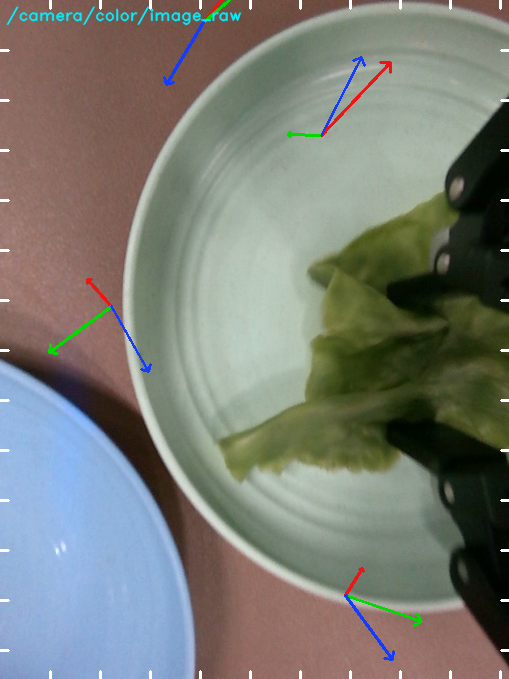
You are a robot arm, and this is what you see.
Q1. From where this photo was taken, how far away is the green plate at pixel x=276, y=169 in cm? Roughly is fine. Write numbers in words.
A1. fourteen centimetres

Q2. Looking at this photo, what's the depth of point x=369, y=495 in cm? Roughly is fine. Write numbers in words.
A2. fifteen centimetres

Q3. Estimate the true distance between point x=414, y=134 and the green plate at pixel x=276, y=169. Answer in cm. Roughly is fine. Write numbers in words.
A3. five centimetres

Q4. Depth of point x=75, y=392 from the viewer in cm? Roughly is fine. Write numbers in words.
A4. fourteen centimetres

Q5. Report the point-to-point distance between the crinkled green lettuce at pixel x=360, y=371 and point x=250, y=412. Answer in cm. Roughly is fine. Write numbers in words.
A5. four centimetres

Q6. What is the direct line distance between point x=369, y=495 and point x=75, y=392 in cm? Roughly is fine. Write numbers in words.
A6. eleven centimetres

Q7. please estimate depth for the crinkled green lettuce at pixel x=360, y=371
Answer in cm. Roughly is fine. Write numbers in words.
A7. fourteen centimetres

